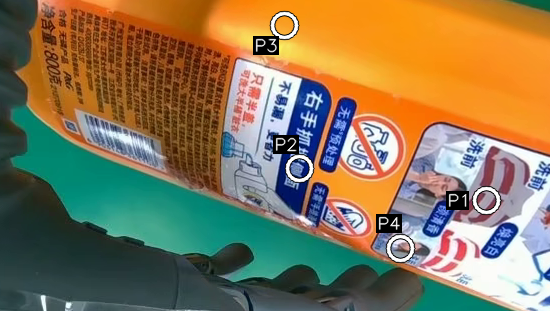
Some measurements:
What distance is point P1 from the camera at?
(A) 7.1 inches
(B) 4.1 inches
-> B
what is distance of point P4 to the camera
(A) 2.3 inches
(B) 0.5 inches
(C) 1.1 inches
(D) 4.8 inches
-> D
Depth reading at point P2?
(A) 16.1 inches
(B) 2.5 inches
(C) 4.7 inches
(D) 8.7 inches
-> C
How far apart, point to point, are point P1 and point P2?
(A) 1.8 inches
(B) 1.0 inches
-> A
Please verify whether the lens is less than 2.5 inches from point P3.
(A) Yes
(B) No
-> B
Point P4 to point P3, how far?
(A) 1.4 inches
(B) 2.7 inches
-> B
